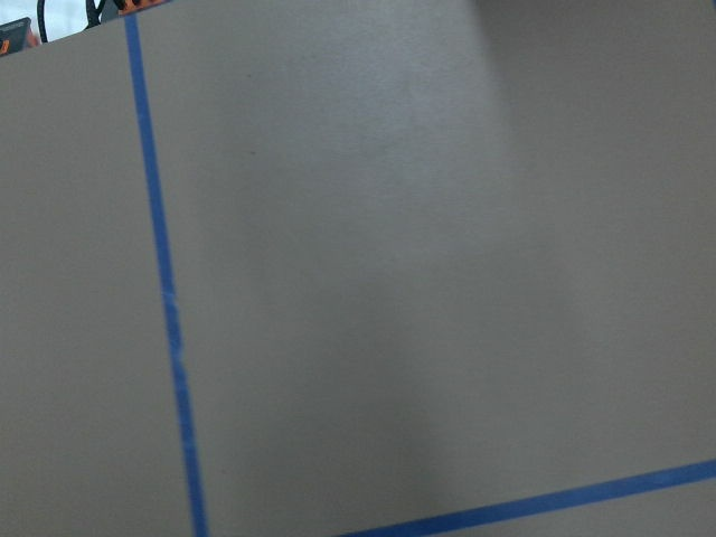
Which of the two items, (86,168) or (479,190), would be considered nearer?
(479,190)

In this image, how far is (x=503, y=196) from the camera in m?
0.338

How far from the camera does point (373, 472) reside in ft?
1.059

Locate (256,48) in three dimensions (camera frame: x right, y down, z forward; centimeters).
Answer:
(-7.5, -16.0, 38.0)

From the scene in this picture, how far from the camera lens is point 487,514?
311mm

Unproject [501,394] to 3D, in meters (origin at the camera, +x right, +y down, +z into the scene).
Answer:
(0.088, 0.079, 0.320)

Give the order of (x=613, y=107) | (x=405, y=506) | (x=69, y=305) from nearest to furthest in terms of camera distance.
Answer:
(x=405, y=506) → (x=613, y=107) → (x=69, y=305)

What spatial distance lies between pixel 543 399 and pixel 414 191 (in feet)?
0.508

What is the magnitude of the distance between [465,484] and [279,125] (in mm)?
268

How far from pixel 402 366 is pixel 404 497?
0.079 m

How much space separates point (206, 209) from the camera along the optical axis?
14.39 inches

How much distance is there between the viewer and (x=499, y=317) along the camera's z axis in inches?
12.87

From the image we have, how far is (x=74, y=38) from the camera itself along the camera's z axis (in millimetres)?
403

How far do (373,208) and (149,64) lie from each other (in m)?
0.207

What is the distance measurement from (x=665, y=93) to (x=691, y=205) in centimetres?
7.6

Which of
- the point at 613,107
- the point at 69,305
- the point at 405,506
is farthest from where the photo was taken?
the point at 69,305

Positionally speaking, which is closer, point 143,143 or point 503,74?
point 503,74

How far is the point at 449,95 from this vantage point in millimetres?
355

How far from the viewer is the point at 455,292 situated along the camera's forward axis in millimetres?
333

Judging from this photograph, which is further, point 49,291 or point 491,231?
point 49,291

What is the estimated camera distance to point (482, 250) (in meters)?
0.335

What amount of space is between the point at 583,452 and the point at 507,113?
0.220 meters

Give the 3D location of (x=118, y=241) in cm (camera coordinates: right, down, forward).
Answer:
(-17.3, -1.8, 37.1)
